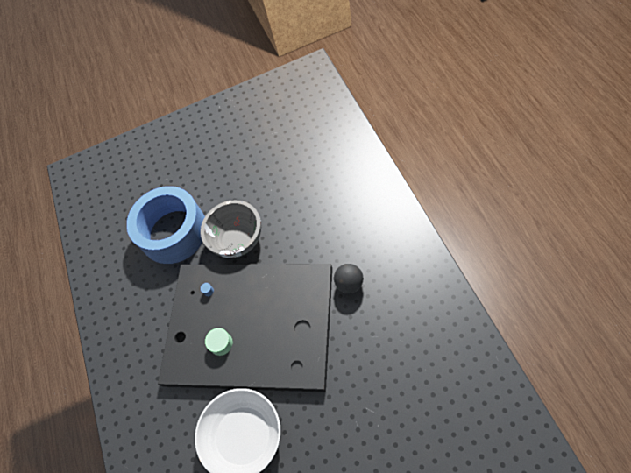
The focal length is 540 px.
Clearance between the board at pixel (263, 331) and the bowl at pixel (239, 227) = 10 mm
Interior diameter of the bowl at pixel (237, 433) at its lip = 100 mm
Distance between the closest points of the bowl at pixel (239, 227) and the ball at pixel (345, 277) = 120 mm
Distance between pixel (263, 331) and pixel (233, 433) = 129 mm
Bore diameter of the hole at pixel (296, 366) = 15 mm
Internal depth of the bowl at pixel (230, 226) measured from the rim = 35 mm
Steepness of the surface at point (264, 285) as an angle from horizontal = 0 degrees
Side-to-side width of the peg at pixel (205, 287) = 14 mm
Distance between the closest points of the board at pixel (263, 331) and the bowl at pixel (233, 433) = 9 mm
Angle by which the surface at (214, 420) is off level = 42 degrees
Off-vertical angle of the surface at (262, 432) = 90 degrees
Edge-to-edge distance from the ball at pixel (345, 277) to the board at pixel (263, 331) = 6 mm
